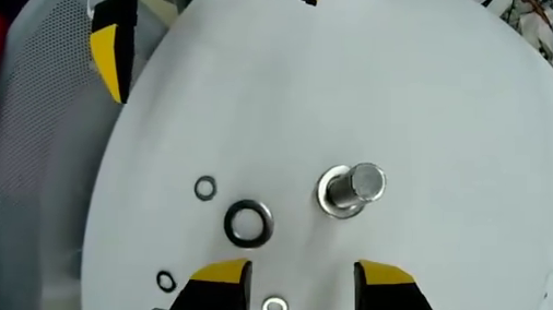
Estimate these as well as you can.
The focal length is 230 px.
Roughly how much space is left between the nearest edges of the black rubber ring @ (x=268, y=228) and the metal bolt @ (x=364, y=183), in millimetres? 41 millimeters.
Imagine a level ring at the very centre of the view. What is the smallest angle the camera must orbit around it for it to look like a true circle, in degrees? 15 deg.
